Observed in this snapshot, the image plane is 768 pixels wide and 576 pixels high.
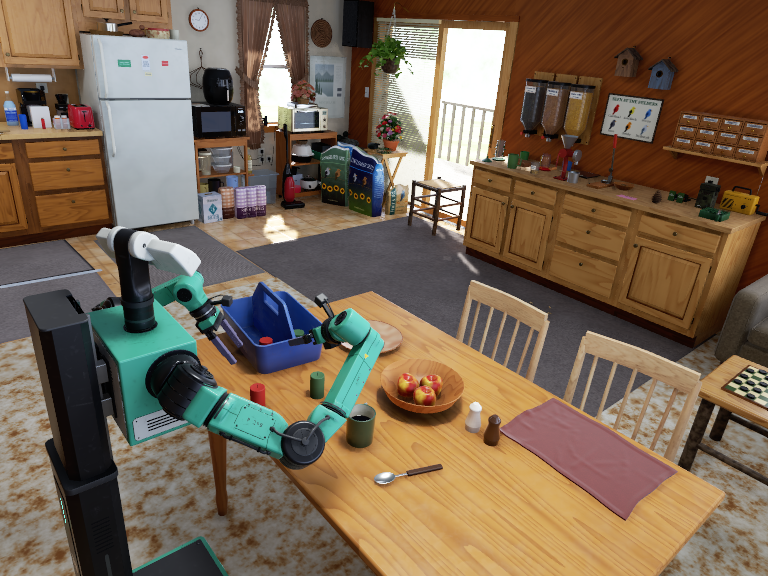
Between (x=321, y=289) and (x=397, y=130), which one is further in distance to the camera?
(x=397, y=130)

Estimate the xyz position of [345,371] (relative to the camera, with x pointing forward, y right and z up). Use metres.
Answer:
(1.226, -0.086, -0.186)

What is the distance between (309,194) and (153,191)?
1.887m

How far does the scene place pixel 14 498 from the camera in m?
2.191

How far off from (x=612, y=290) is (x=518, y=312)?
7.307ft

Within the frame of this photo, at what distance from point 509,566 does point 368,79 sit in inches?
241.23

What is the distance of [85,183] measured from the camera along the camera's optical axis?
4677mm

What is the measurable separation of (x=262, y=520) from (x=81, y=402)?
129.4cm

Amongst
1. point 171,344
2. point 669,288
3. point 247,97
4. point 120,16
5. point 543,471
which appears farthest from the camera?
point 247,97

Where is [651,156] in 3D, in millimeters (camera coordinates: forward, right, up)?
(4209, 2045, 1005)

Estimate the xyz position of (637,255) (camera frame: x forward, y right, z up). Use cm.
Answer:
(383.3, 176.5, 22.6)

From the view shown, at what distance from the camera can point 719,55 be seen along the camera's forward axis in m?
3.727

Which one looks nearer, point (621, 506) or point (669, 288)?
point (621, 506)

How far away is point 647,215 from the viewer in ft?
12.272

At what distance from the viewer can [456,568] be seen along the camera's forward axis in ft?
3.844

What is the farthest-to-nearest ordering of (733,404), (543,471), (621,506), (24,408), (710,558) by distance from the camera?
(24,408), (733,404), (710,558), (543,471), (621,506)

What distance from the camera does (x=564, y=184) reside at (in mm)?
4139

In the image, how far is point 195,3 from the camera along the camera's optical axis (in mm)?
5296

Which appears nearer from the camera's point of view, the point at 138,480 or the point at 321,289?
the point at 138,480

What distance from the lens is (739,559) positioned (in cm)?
217.1

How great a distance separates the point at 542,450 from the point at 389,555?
1.853 feet

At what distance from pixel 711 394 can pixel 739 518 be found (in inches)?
21.09

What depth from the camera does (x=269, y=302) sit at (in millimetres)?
2080
